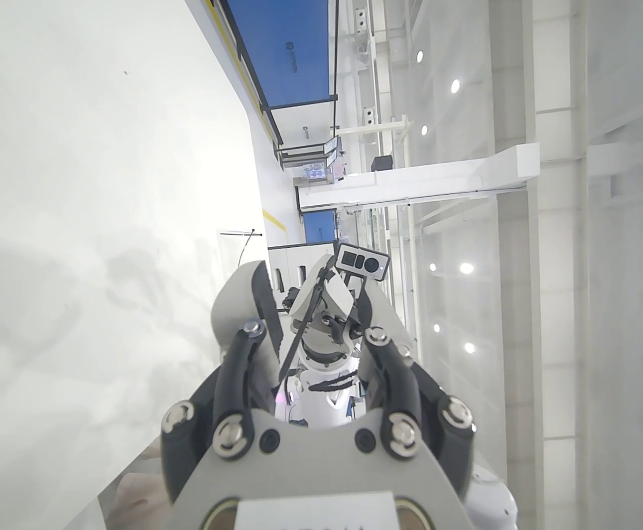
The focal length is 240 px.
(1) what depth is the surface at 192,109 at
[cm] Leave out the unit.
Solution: 33.9
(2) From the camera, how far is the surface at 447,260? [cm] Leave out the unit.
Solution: 427.9
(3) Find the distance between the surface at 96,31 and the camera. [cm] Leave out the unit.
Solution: 18.6
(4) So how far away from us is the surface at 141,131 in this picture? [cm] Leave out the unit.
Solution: 23.6
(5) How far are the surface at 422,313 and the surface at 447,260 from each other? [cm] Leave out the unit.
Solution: 139.9
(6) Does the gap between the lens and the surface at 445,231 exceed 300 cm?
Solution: yes
